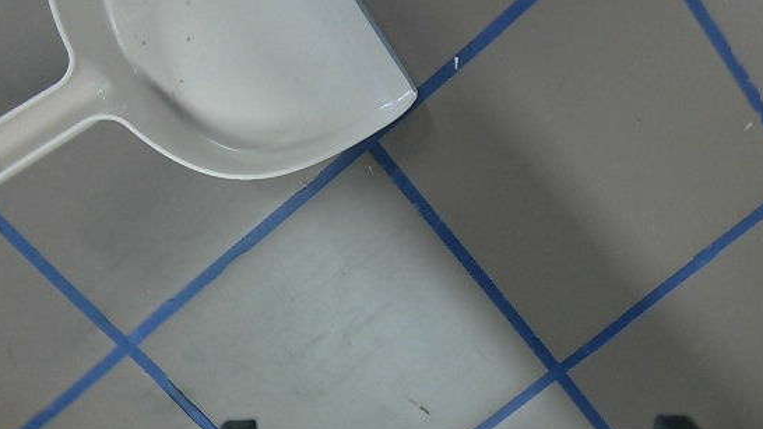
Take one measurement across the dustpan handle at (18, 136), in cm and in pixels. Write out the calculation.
True size ≈ 3.1 cm
Endpoints: (4, 114), (34, 161)
Apparent size = √((34 - 4)² + (161 - 114)²) = 56 px
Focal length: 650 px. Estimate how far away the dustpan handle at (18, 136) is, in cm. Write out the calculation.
Distance from the camera = focal length · true size / apparent size = 650 · 3.1 / 56 = 36.0 cm
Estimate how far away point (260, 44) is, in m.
0.447
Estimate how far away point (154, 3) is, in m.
0.437
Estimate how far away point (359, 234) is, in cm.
48.5
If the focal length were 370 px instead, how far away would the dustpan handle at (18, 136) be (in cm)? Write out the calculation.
Distance from the camera = focal length · true size / apparent size = 370 · 3.1 / 56 = 20.5 cm
